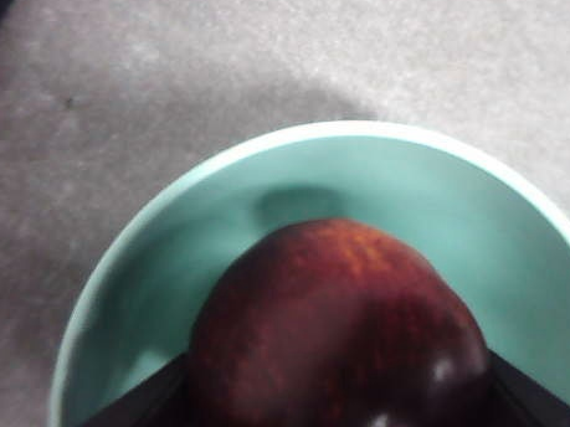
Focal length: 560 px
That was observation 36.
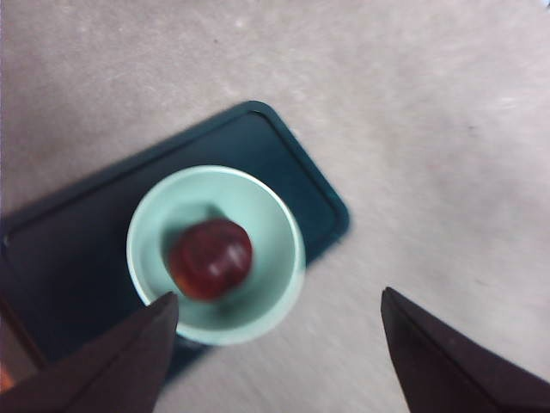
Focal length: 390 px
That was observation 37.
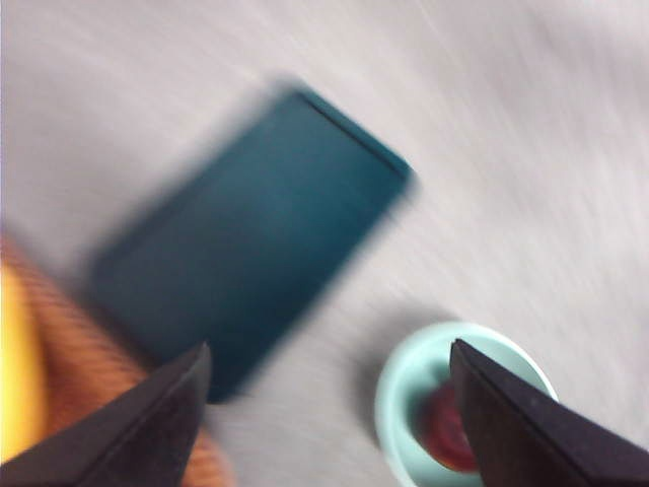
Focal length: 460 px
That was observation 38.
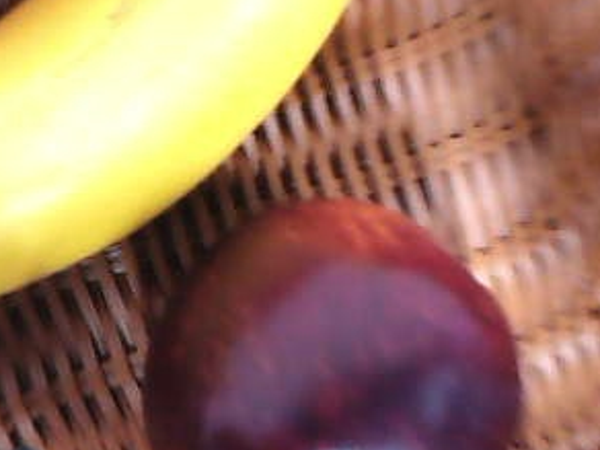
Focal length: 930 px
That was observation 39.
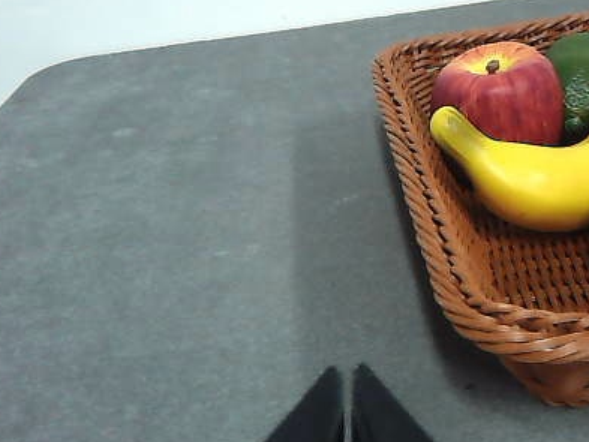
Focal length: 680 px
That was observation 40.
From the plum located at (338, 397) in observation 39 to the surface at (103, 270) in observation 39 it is 75 millimeters.
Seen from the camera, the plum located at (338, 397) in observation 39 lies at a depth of 130 millimeters.
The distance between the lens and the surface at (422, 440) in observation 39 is 131 millimeters.
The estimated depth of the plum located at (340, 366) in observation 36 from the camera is 92 millimeters.
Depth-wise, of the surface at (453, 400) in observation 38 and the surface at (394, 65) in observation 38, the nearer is the surface at (453, 400) in observation 38.
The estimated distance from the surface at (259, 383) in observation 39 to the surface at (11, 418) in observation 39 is 78 millimeters.
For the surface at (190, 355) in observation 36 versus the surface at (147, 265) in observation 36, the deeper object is the surface at (147, 265) in observation 36.
